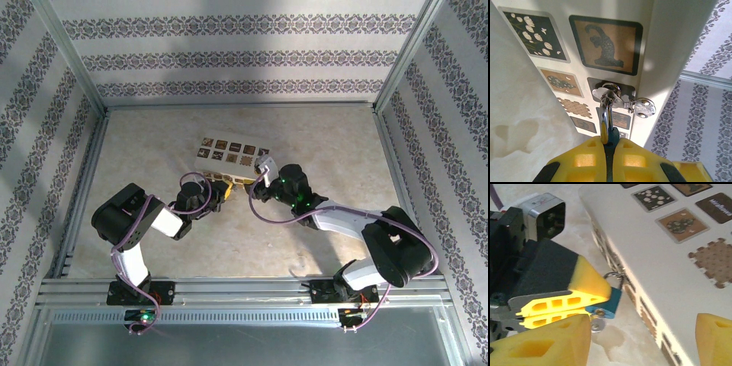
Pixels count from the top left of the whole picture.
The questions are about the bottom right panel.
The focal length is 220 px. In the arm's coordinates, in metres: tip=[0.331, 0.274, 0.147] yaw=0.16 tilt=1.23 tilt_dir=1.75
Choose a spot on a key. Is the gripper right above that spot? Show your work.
Key: pixel (595, 326)
Where the gripper would land: (648, 360)
Offset right in the image ≈ -0.058 m
Offset up in the image ≈ 0.058 m
Image right, in the arm's axes = (cos(yaw), sin(yaw)) = (cos(0.16), sin(0.16)) = (0.987, 0.159)
Image up, in the arm's axes = (-sin(yaw), cos(yaw)) = (-0.159, 0.987)
Move = offset right * image right + offset up * image up = -0.058 * (0.987, 0.159) + 0.058 * (-0.159, 0.987) = (-0.066, 0.048) m
Target = tip + move = (0.331, 0.274) + (-0.066, 0.048) = (0.265, 0.322) m
Distance to move = sqrt((-0.066)^2 + 0.048^2) = 0.082 m
Lined up (within 0.02 m)? 0.082 >= 0.02, so no
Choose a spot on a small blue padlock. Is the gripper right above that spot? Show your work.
Small blue padlock: pixel (613, 305)
Where the gripper would land: (648, 360)
Offset right in the image ≈ -0.027 m
Offset up in the image ≈ 0.043 m
Image right, in the arm's axes = (cos(yaw), sin(yaw)) = (cos(0.16), sin(0.16)) = (0.987, 0.159)
Image up, in the arm's axes = (-sin(yaw), cos(yaw)) = (-0.159, 0.987)
Move = offset right * image right + offset up * image up = -0.027 * (0.987, 0.159) + 0.043 * (-0.159, 0.987) = (-0.033, 0.038) m
Target = tip + move = (0.331, 0.274) + (-0.033, 0.038) = (0.298, 0.312) m
Distance to move = sqrt((-0.033)^2 + 0.038^2) = 0.050 m
Lined up (within 0.02 m)? 0.050 >= 0.02, so no
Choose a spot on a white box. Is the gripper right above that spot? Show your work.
White box: pixel (647, 232)
Where the gripper would land: (648, 360)
Offset right in the image ≈ 0.003 m
Offset up in the image ≈ 0.109 m
Image right, in the arm's axes = (cos(yaw), sin(yaw)) = (cos(0.16), sin(0.16)) = (0.987, 0.159)
Image up, in the arm's axes = (-sin(yaw), cos(yaw)) = (-0.159, 0.987)
Move = offset right * image right + offset up * image up = 0.003 * (0.987, 0.159) + 0.109 * (-0.159, 0.987) = (-0.014, 0.108) m
Target = tip + move = (0.331, 0.274) + (-0.014, 0.108) = (0.317, 0.382) m
Distance to move = sqrt((-0.014)^2 + 0.108^2) = 0.109 m
Lined up (within 0.02 m)? 0.109 >= 0.02, so no
